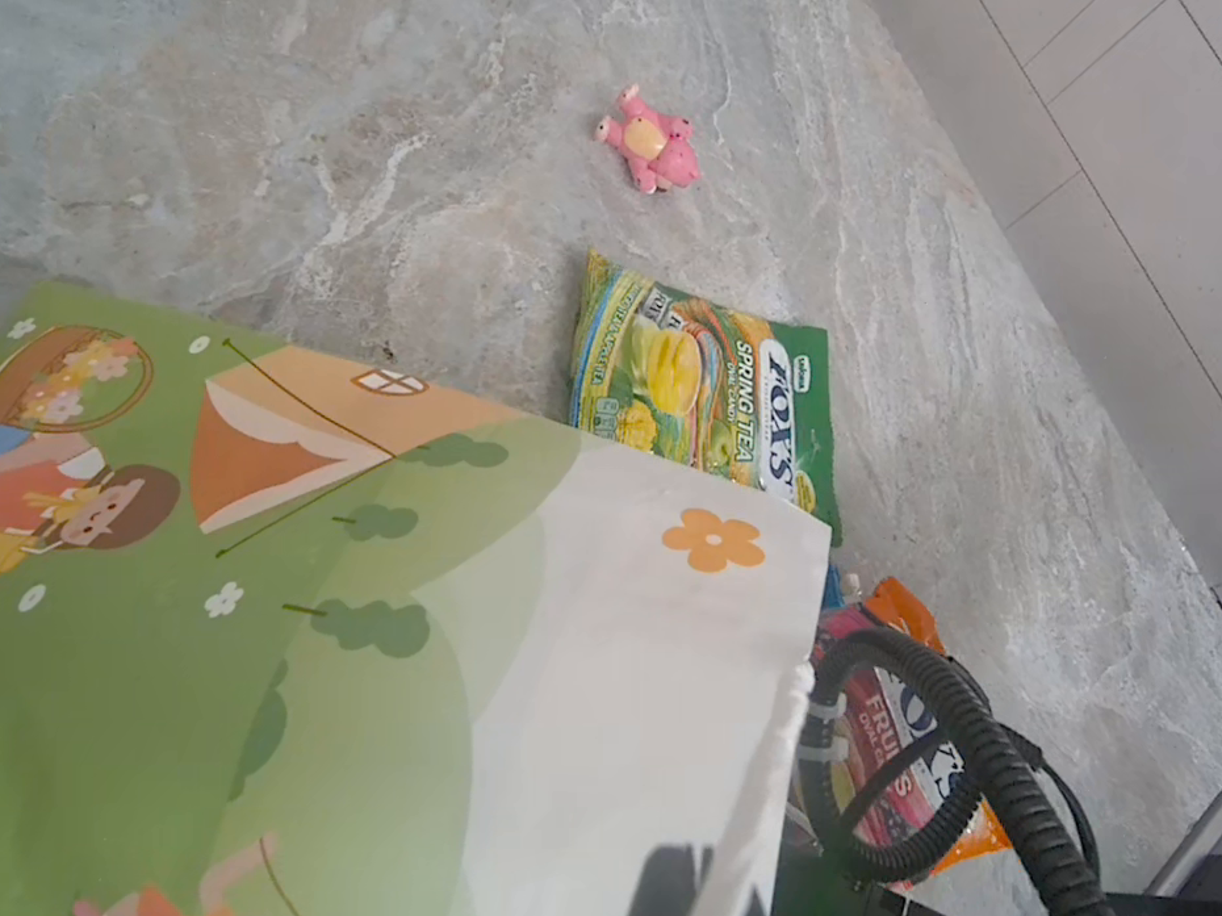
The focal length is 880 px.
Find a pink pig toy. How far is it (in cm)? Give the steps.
Location: (649, 139)
Edges: (619, 100), (687, 184)
Apparent size = sqrt((687 - 619)^2 + (184 - 100)^2) = 108 px
Real size: about 6.4 cm
Depth = focal length * real size / apparent size = 880 * 6.4 / 108 = 52.1 cm
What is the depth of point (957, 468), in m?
0.579
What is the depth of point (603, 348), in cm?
47.2
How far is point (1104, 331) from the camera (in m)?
0.743
